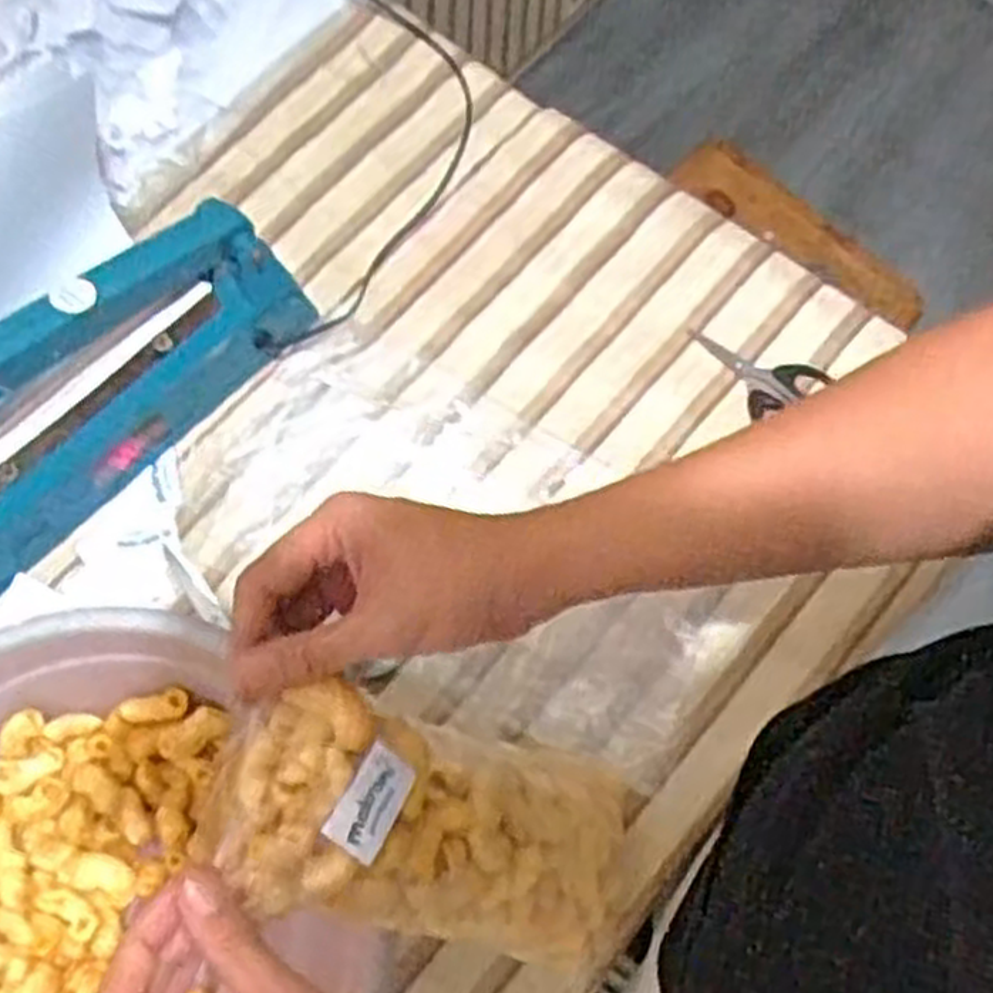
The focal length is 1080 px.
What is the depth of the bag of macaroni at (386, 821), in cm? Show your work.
Opposite edges: (209, 785), (624, 852)
True size ≈ 20.3 cm
Size in pixels = √((624 - 209)² + (852 - 785)²) = 420 px
Distance from the camera = focal length × true size / size in pixels = 1080 × 20.3 / 420 = 52.2 cm
